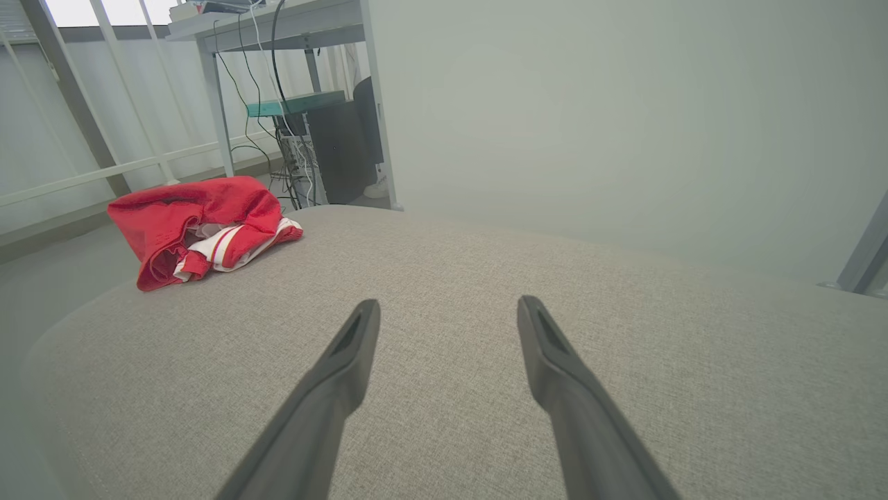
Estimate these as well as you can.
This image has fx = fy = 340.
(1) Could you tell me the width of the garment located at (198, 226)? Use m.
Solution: I'd say 0.117 m.
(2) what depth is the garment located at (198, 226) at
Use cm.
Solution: The camera is 42.9 cm from the garment located at (198, 226).
